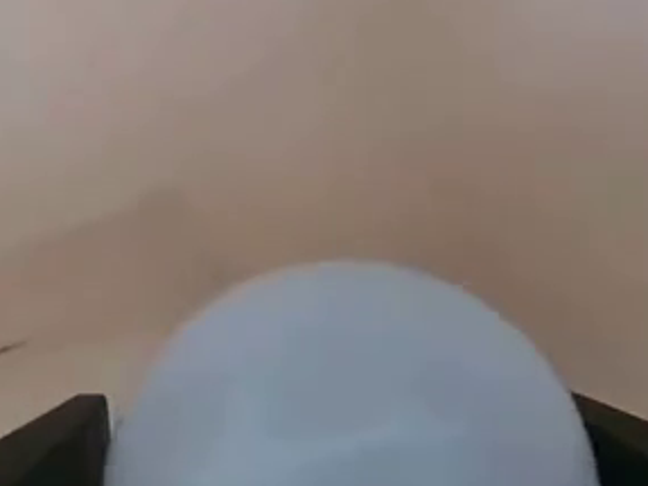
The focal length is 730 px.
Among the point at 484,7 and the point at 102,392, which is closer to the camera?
the point at 484,7

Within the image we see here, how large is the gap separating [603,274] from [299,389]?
4.0 centimetres

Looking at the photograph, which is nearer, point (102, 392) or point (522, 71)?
point (522, 71)

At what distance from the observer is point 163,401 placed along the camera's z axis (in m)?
0.078

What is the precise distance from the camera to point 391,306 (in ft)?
0.261

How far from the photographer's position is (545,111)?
0.086 meters

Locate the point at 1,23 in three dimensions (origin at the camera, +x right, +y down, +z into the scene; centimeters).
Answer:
(-4.1, -2.8, 9.2)

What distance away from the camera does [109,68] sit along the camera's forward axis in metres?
0.091

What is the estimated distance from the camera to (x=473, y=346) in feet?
0.259

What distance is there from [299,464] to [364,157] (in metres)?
0.037

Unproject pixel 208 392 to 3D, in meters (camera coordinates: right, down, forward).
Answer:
(-0.012, 0.016, 0.077)

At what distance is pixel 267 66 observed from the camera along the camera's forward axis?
0.288 feet

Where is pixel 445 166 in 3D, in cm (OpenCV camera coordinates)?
(1.4, -0.9, 8.8)

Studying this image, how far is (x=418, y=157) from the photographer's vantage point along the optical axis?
0.290 feet

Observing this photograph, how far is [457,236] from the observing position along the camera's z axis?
0.091 meters

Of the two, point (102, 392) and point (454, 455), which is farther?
point (102, 392)

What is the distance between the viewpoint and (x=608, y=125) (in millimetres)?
85

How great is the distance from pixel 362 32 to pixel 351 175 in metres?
0.016

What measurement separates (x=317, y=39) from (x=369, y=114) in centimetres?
1.0

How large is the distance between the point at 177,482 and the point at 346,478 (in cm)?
1.8
